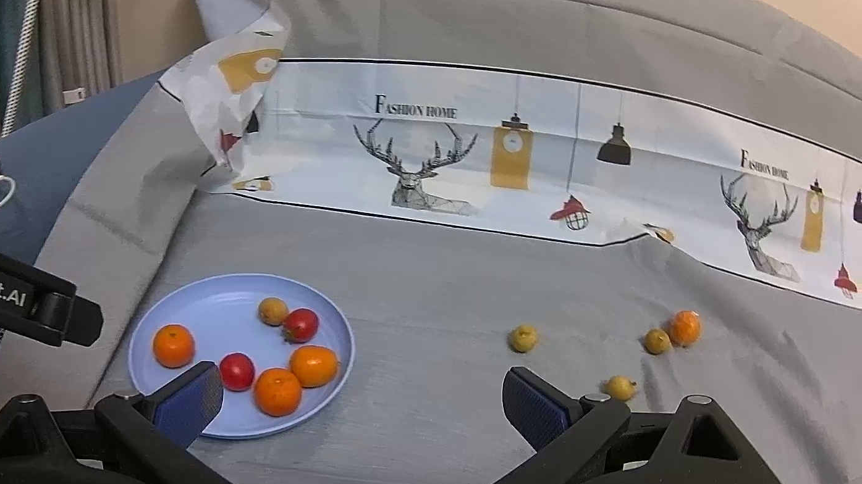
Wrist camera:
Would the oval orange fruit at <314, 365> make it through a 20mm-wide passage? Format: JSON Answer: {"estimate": false}
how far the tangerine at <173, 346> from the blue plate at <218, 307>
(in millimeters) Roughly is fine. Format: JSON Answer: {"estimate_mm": 81}
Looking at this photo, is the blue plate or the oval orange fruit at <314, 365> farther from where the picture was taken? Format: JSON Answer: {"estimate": "blue plate"}
